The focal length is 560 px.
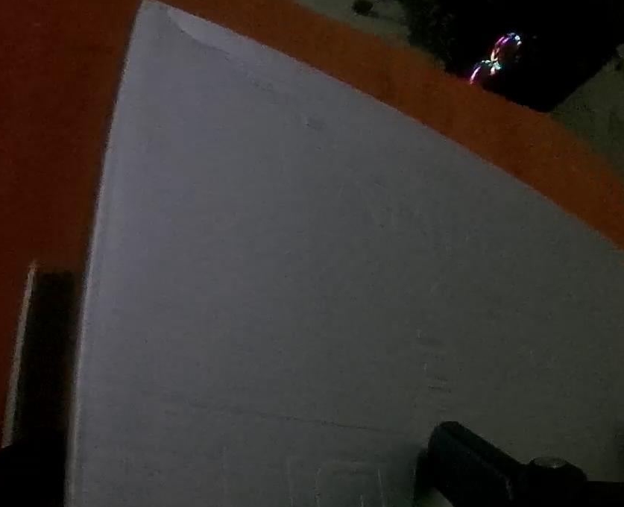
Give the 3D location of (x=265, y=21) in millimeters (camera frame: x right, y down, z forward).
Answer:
(-53, -300, 672)

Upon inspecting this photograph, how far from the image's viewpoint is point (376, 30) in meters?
1.892

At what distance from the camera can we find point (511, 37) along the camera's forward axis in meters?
1.434

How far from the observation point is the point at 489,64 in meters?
1.509

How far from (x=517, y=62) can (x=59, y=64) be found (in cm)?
132.0

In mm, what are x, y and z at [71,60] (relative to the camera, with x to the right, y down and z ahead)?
(-226, -191, 479)

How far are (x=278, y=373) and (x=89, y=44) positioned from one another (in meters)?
0.498

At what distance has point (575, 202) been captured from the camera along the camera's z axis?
860mm

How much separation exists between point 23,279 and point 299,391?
0.987 ft

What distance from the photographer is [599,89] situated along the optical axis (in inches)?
52.35

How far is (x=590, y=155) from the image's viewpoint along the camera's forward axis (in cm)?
101.2

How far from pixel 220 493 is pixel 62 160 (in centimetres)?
38.6

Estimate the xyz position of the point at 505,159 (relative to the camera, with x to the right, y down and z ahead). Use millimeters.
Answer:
(291, -143, 797)

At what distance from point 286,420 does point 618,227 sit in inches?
39.10

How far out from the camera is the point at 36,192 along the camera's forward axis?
1.281ft

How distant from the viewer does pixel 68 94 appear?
45.6 cm

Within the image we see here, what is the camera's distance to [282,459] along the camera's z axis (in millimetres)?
111
